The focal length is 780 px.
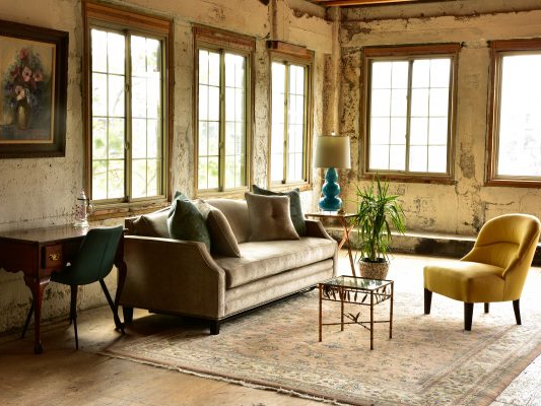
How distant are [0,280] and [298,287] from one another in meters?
2.71

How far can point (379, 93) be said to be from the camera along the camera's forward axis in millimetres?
10812

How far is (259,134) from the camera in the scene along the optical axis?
30.6 ft

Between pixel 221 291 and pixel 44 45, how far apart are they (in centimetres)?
241

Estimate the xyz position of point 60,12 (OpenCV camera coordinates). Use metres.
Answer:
(-1.72, -1.56, 6.33)

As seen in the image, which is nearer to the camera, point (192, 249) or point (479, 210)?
point (192, 249)

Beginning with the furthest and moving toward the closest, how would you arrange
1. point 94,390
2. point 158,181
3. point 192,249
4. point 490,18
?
point 490,18 → point 158,181 → point 192,249 → point 94,390

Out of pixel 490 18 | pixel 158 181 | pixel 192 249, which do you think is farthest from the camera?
pixel 490 18

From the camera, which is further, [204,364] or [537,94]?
[537,94]

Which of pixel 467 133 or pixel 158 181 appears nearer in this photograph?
pixel 158 181

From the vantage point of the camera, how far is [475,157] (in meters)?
10.2

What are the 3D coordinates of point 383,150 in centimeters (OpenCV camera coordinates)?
(158, -73, 1088)

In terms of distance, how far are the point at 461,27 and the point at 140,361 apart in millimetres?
6770

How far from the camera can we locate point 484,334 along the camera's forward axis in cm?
622

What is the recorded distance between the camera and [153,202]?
7.55m

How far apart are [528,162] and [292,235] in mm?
4004

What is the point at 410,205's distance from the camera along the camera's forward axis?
35.1 ft

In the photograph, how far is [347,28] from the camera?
10.9m

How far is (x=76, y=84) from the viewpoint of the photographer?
6.57 meters

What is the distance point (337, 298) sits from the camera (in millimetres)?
7468

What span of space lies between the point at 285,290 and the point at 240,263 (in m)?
0.88

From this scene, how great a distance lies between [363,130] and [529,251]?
4.75 meters

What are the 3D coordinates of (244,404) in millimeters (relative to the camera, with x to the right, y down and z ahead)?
(-155, 1181, 4549)
